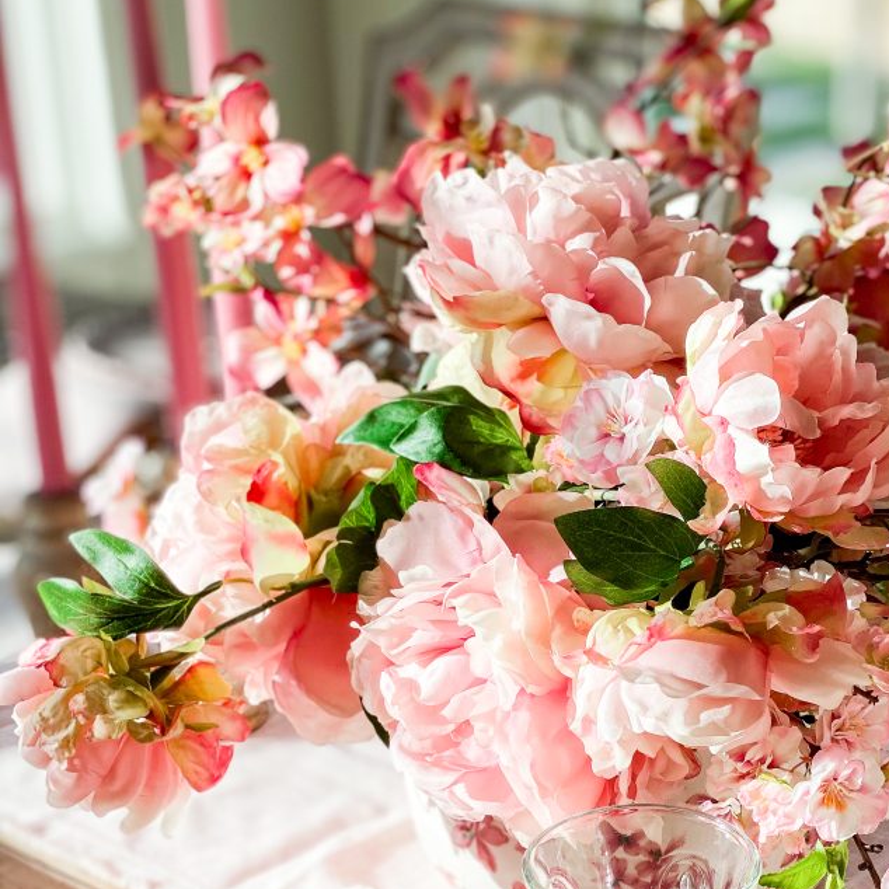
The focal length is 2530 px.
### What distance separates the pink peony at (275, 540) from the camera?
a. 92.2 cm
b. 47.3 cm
a. 92.2 cm

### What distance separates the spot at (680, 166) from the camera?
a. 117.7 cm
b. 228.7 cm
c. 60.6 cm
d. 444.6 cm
a. 117.7 cm

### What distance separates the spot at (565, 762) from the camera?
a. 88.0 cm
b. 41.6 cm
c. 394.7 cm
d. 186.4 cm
a. 88.0 cm

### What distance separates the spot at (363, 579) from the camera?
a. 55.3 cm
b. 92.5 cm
b. 92.5 cm

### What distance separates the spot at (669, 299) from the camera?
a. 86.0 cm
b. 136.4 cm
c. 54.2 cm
a. 86.0 cm

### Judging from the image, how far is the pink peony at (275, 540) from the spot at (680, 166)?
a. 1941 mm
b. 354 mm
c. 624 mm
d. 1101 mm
b. 354 mm

